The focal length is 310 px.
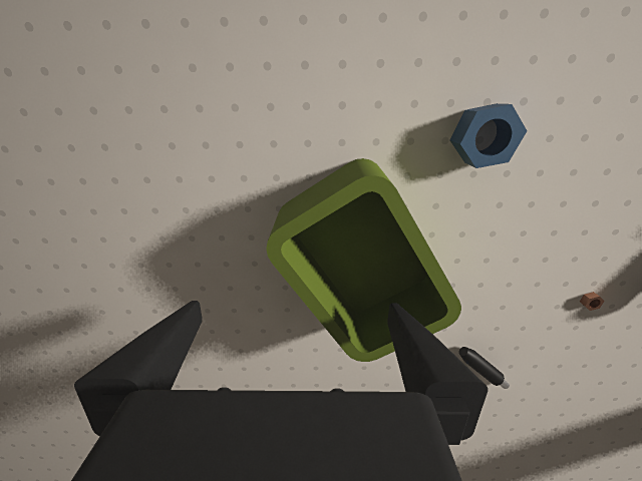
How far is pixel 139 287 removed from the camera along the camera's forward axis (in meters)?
0.194

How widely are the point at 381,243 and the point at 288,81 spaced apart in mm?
96

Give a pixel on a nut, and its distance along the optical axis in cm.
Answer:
(503,138), 14.8 cm

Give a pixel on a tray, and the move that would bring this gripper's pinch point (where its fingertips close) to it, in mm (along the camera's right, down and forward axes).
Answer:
[359, 260], offset (35, -24, 28)

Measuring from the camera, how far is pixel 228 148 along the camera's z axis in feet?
0.518

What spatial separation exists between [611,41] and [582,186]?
0.218 ft

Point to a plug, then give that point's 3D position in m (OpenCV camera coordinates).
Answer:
(483,367), at (0.108, 0.084, 0.207)

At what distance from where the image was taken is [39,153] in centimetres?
16.0

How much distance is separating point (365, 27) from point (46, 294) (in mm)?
239

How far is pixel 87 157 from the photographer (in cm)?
16.0

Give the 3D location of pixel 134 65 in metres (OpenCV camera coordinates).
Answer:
(-0.085, -0.080, 0.142)

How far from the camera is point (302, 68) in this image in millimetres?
142

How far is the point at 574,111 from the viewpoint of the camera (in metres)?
0.149

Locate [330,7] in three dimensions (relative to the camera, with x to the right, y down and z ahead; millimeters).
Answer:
(4, -100, 133)

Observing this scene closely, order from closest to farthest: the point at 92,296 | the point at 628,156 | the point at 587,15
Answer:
1. the point at 587,15
2. the point at 628,156
3. the point at 92,296

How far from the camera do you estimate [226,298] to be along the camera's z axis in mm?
197

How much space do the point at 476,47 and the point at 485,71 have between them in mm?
11

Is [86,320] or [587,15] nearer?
[587,15]

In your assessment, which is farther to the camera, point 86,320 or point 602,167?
point 86,320

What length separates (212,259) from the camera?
0.185m
